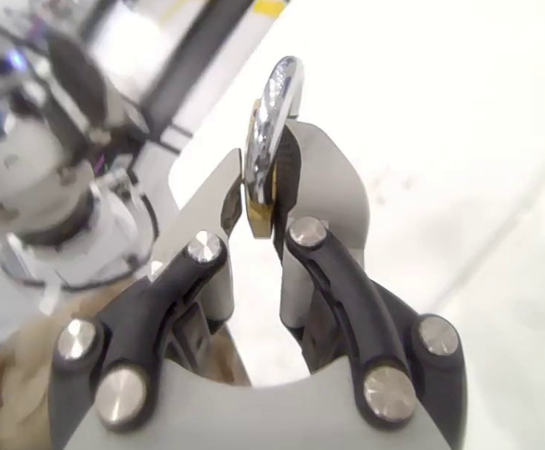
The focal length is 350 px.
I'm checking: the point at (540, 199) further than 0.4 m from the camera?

nope

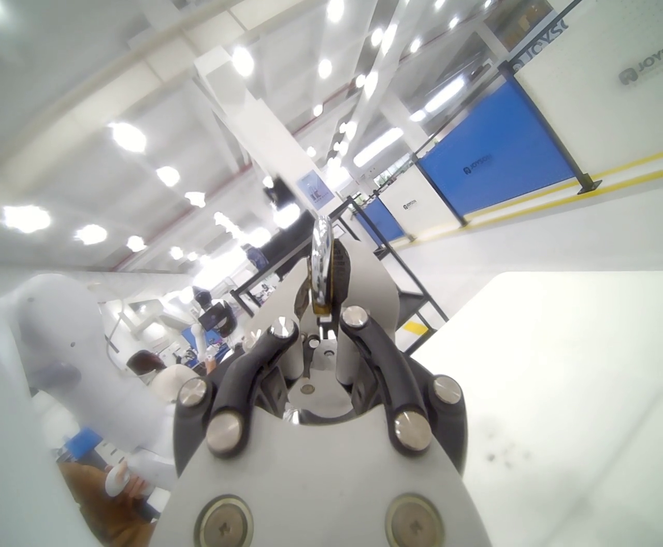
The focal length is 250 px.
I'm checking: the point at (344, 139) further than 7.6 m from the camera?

nope

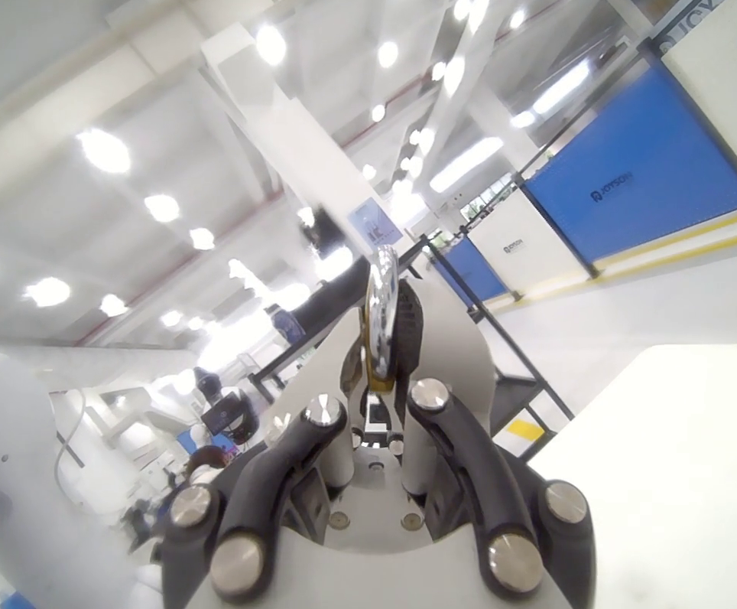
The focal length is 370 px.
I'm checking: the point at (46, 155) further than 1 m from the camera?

yep

